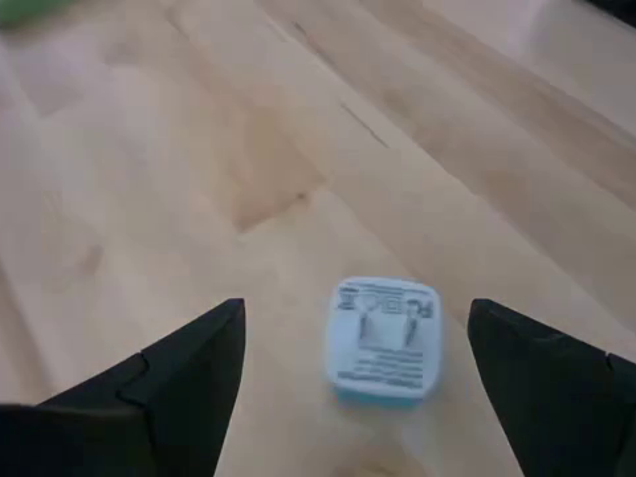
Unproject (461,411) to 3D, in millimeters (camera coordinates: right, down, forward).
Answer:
(52, 62, 153)

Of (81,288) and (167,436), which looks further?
(81,288)

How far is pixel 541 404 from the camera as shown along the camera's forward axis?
77 mm

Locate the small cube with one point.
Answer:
(383,337)

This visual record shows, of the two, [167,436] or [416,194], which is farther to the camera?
[416,194]

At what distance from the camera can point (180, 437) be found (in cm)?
6.8

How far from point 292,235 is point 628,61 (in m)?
0.213

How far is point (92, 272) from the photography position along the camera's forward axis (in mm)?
188

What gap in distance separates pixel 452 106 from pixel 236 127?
0.376ft

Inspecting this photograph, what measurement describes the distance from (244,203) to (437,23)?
0.168 meters

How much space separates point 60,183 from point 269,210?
106mm

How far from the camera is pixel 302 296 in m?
0.178

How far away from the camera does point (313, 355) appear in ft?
0.544

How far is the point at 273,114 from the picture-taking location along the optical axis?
230 mm

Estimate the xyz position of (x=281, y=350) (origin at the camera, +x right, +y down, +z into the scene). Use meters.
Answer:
(-0.014, 0.044, 0.167)

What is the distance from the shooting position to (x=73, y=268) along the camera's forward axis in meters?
0.189

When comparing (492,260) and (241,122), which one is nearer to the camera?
(492,260)

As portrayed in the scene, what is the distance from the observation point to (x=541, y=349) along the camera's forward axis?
0.077 metres
